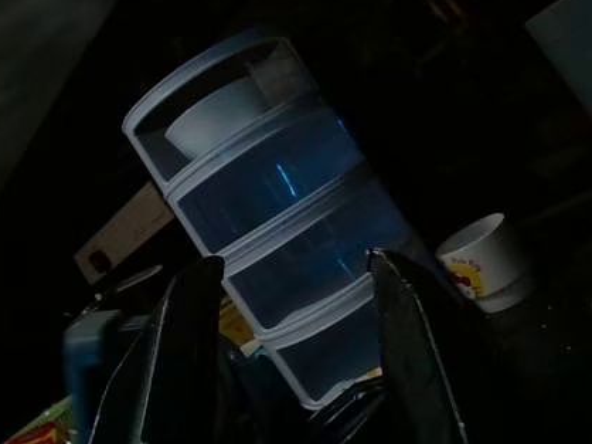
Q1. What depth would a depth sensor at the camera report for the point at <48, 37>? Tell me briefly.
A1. About 72.2 cm.

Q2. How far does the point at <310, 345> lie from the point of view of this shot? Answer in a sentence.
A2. Its depth is about 63.8 cm.

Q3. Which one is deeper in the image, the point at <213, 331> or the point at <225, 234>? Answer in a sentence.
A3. That would be the point at <225, 234>.

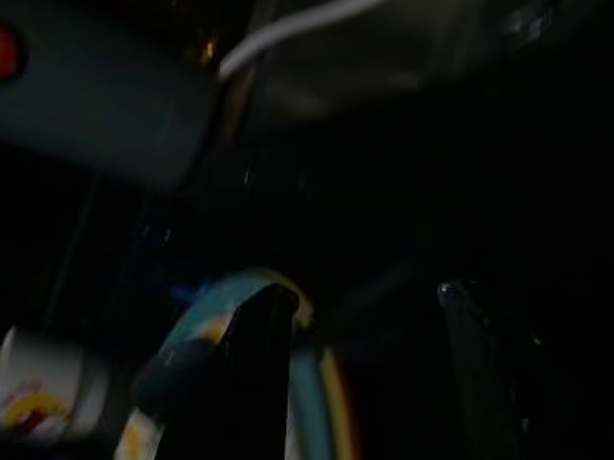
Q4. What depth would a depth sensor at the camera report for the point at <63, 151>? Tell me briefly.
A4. About 51.7 cm.

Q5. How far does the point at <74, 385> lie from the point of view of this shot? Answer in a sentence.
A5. Its depth is about 50.8 cm.

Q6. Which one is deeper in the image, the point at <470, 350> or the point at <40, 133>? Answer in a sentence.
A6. That would be the point at <40, 133>.

